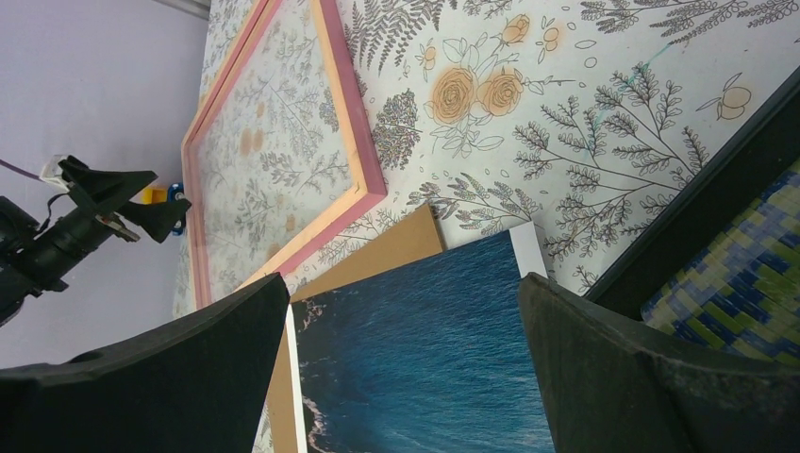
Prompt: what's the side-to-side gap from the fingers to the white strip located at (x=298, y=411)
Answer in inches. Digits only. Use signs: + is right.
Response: -4.1

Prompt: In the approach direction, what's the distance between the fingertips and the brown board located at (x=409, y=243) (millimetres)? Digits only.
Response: 105

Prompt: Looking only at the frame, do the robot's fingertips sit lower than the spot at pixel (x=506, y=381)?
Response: no

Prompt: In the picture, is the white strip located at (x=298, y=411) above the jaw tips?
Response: no

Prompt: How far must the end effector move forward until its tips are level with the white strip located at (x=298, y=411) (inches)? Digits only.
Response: 1.5

